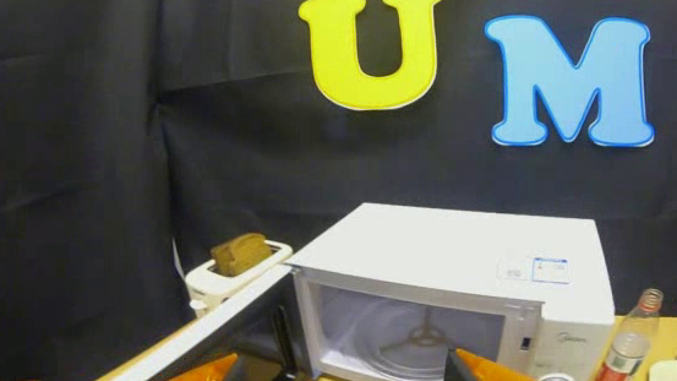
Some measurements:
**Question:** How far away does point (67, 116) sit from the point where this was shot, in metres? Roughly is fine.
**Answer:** 0.98 m or so.

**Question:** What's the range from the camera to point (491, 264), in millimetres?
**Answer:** Roughly 452 mm.

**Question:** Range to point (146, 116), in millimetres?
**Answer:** About 992 mm from the camera.

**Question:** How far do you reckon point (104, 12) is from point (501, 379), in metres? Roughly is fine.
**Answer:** approx 1.35 m

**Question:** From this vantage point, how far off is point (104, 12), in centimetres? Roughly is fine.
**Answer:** I'd say 95 cm.

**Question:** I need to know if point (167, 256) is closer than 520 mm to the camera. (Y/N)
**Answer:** N.

